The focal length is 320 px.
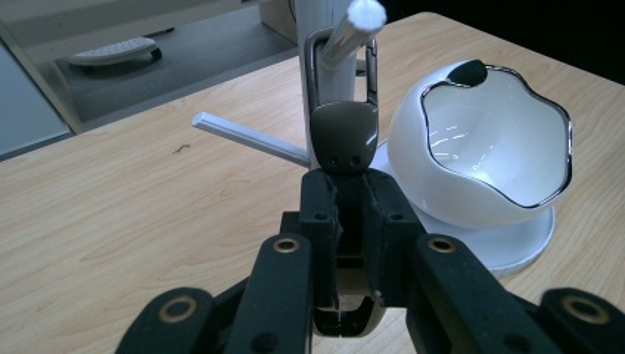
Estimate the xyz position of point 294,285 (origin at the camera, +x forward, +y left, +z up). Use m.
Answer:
(0.061, 0.003, -0.021)

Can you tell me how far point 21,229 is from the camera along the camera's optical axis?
284 mm

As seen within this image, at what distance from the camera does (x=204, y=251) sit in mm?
267

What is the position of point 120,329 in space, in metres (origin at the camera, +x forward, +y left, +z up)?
(0.226, 0.136, -0.109)

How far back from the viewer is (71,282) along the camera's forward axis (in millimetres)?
250

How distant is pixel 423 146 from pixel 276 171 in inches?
6.28

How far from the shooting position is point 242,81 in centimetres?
44.7

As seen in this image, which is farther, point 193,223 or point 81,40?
point 81,40

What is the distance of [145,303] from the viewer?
9.37 inches

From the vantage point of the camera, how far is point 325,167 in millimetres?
112

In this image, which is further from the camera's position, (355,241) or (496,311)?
(355,241)

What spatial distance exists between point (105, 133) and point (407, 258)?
0.404 m

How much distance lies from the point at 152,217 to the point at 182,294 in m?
0.260

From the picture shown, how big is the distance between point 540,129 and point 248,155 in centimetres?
26.8

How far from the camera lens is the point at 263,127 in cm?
37.5

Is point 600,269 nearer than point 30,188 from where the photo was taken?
Yes

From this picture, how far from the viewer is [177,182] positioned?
0.319 meters

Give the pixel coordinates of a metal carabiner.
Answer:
[342, 111]
